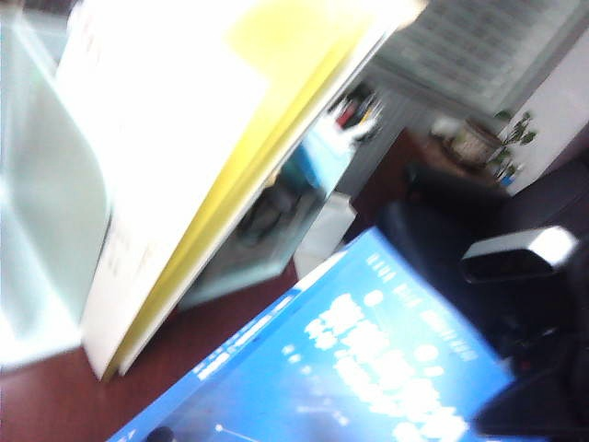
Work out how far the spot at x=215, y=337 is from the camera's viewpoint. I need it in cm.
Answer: 42 cm
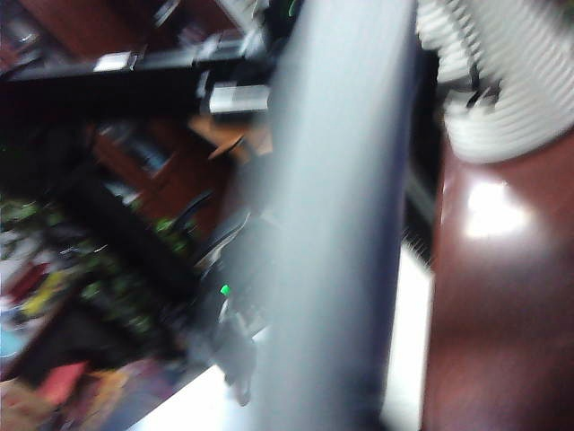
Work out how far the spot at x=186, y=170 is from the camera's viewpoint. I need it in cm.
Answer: 262 cm
